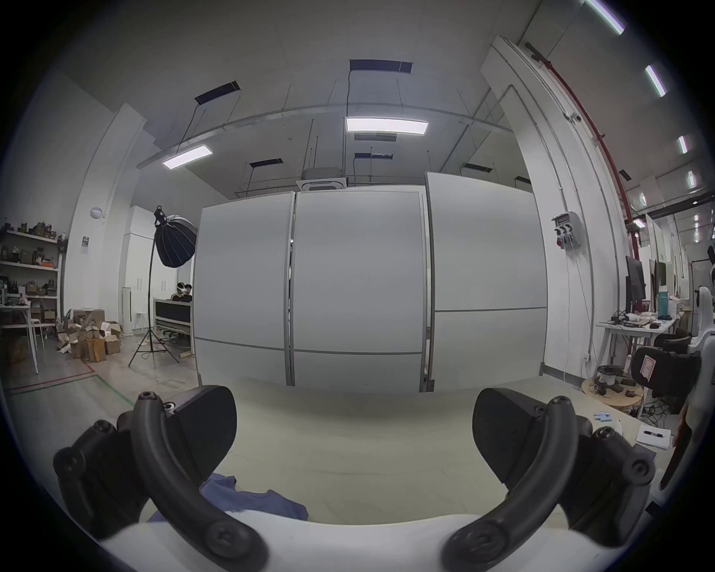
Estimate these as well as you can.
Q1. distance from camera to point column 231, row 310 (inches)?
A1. 62.2 in

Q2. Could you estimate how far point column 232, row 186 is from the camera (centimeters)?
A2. 713.6 cm

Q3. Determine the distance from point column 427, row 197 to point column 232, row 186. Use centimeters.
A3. 871.2 cm

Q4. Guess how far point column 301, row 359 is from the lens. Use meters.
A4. 1.529 m

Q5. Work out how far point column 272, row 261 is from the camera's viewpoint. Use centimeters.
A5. 158.3 cm

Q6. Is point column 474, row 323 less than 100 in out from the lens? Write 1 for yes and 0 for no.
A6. 1

